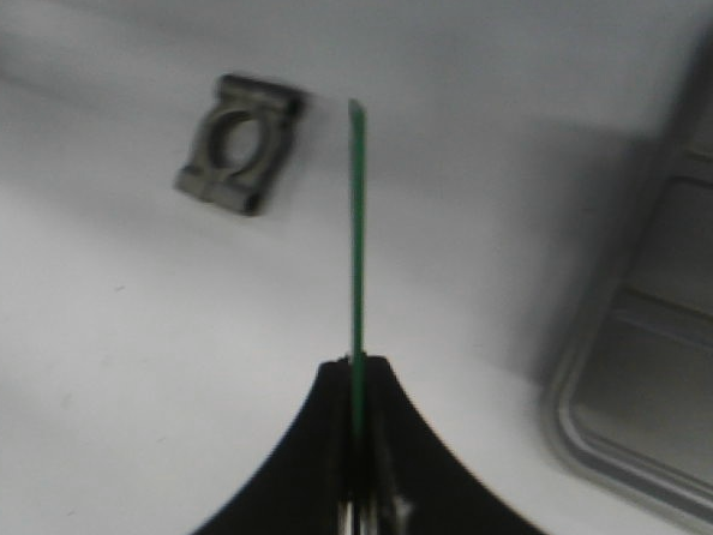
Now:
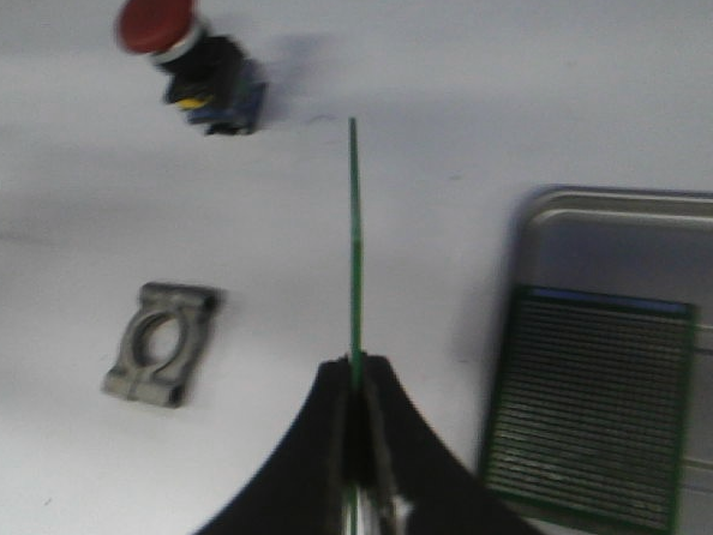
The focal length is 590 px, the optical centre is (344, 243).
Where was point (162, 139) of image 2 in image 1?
out of view
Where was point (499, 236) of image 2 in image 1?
[669, 60]
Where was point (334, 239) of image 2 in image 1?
[449, 43]
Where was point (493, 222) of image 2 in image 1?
[665, 40]
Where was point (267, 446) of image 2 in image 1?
[345, 270]
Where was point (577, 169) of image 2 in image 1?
out of view
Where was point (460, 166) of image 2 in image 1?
out of view
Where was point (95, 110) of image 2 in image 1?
out of view
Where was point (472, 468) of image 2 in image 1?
[576, 328]
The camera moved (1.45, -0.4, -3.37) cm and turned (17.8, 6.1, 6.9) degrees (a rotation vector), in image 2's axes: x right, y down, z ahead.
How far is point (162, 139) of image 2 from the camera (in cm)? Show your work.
Same point in image 1: out of view, so can't triangulate
Estimated depth ≈ 33.7 cm
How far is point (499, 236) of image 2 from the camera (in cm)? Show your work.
Same point in image 1: (669, 60)
Lens distortion: small
Without the rotation = (669, 60) rotated by (-17.8, -6.1, -6.9) degrees = (566, 223)
Parallax in x = 566 - 499 = 67 px
Pixels from centre = 566 - 344 = 222 px
Depth = (focal length · move right - pixels from centre · move ahead) / parallax = (590 · 1.45 - 222 · (-3.37)) / 67 = (855.5 - (-748.14)) / 67 = 1603.64 / 67 = 23.9 cm
